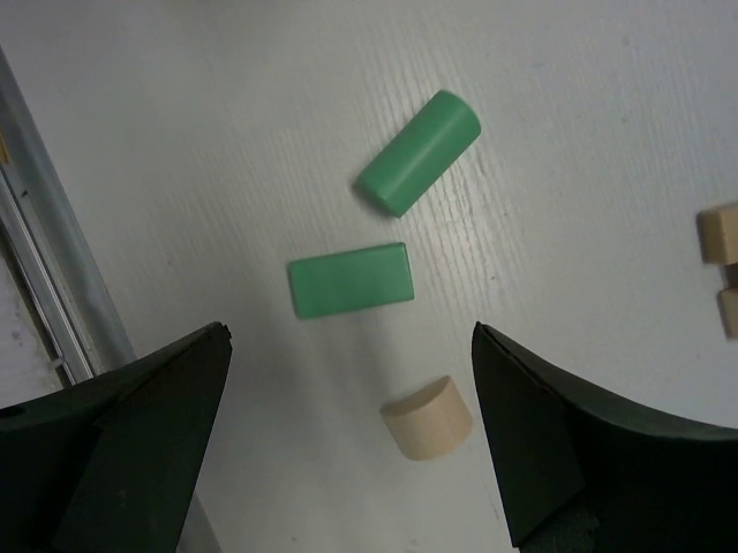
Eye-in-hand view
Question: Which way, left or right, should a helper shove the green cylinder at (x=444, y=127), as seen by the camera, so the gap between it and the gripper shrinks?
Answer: Left

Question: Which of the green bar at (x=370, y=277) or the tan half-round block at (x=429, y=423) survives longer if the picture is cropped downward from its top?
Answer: The tan half-round block

